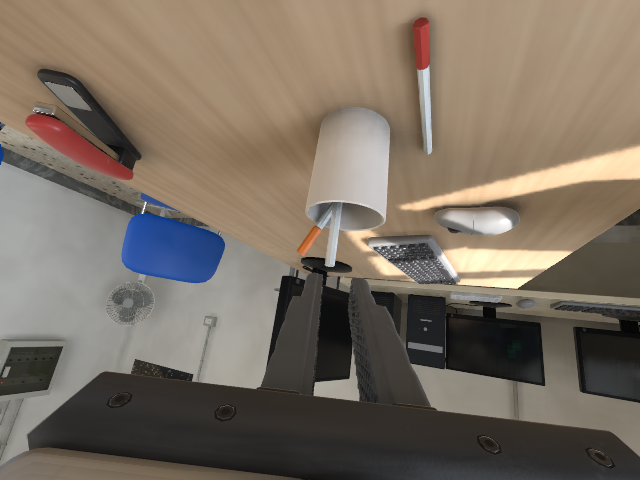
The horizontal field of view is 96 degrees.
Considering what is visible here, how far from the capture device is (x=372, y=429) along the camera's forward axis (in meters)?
0.064

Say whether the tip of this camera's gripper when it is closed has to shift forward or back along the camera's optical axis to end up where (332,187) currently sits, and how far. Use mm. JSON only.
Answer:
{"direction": "forward", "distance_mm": 37}

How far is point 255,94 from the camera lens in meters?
0.265

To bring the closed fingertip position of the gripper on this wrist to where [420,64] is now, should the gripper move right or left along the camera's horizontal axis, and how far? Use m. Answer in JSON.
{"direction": "right", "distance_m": 0.060}

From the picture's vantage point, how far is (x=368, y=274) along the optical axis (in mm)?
1050

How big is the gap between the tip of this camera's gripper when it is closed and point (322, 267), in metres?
0.735

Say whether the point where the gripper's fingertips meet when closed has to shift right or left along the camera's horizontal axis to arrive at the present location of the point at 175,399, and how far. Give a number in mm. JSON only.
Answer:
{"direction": "left", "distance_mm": 45}

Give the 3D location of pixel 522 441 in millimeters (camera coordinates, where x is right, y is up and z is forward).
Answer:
(46, -45, 65)

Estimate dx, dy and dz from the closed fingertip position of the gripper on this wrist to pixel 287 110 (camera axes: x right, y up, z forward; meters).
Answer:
(-0.043, 0.163, 0.075)

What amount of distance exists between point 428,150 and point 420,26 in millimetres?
134

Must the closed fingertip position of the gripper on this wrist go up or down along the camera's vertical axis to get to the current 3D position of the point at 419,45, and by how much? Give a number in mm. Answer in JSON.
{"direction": "up", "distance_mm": 165}

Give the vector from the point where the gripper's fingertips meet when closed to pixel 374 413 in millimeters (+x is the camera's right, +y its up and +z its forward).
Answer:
(2, -5, -137)

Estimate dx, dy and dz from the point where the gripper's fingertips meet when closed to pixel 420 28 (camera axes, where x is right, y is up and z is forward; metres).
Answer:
(0.052, 0.169, -0.026)

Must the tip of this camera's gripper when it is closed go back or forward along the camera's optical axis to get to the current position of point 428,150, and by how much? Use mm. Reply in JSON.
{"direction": "forward", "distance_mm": 92}

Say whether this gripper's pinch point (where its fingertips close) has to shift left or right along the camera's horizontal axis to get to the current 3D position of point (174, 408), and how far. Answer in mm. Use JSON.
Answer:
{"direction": "left", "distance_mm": 44}

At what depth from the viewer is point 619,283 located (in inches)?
63.02

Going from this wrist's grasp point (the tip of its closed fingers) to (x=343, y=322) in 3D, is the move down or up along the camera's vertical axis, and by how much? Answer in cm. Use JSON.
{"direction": "down", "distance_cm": 24.7}

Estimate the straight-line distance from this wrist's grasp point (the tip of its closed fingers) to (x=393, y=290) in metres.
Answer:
1.436
